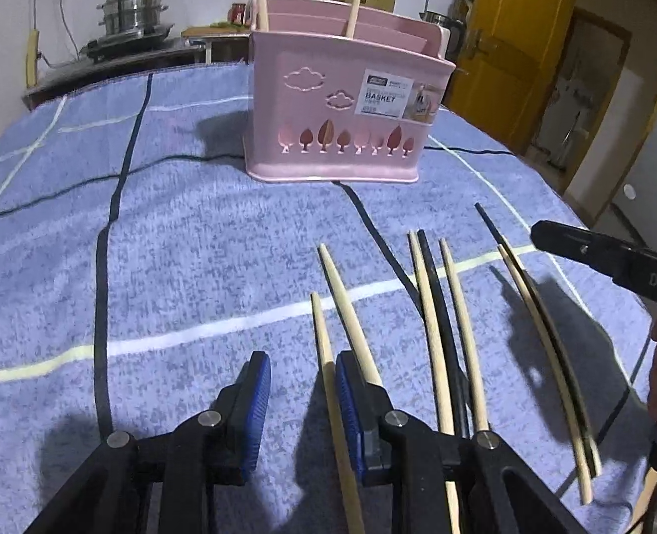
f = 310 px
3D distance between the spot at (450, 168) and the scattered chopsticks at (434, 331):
20.2 cm.
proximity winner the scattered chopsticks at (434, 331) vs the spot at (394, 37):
The scattered chopsticks at (434, 331).
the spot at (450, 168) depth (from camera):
28.4 cm.
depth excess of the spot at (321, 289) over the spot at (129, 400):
5.8 cm.
